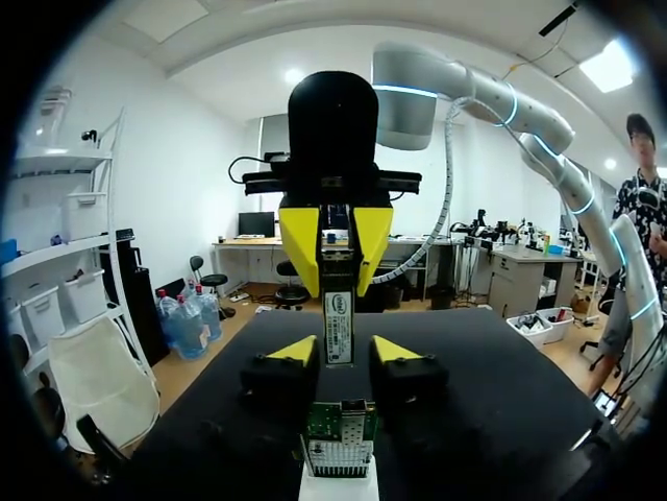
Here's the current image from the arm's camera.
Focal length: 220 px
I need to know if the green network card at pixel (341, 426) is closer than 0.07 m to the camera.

no

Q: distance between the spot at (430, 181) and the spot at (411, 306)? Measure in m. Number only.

1.66

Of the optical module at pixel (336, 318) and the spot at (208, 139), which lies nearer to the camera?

optical module at pixel (336, 318)

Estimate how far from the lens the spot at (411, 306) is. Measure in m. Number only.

2.42

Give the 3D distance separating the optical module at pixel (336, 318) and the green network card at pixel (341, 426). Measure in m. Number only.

0.08

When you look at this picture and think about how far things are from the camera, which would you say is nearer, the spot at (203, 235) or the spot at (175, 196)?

spot at (175, 196)

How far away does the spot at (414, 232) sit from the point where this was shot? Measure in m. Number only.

2.80

